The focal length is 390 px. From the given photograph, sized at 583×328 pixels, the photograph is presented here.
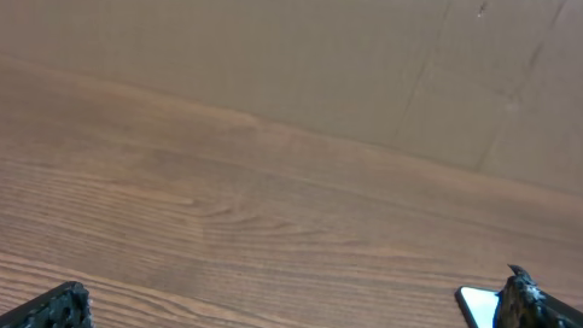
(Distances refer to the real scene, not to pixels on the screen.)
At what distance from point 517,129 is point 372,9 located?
0.293 m

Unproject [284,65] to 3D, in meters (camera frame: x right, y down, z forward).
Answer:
(-0.011, -0.148, 0.590)

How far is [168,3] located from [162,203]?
327 millimetres

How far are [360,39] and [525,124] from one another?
289mm

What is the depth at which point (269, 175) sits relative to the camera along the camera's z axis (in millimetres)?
478

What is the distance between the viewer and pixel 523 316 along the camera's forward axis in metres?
0.082

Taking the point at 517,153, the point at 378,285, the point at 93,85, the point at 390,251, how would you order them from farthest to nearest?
the point at 517,153 → the point at 93,85 → the point at 390,251 → the point at 378,285

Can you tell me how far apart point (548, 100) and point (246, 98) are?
1.484ft

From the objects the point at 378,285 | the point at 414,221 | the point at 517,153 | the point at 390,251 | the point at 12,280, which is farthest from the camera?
the point at 517,153

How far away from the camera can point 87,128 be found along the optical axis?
18.61 inches

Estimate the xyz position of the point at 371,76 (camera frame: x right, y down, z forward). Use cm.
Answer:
(11.8, -13.0, 58.8)

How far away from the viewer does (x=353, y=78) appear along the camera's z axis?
59.2 centimetres

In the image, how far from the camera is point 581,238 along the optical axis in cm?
52.8

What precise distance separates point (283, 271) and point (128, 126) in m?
0.293

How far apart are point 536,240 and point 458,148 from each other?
0.186 metres

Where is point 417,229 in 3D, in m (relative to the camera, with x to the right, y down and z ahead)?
(0.143, 0.075, 0.452)

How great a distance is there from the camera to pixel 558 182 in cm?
64.3

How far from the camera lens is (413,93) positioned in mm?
596

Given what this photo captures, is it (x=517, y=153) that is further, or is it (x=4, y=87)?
(x=517, y=153)

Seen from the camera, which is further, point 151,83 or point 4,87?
point 151,83

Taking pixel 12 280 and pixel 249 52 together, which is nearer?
pixel 12 280

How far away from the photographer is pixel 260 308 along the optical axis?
0.305 metres

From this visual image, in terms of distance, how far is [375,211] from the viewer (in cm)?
46.4
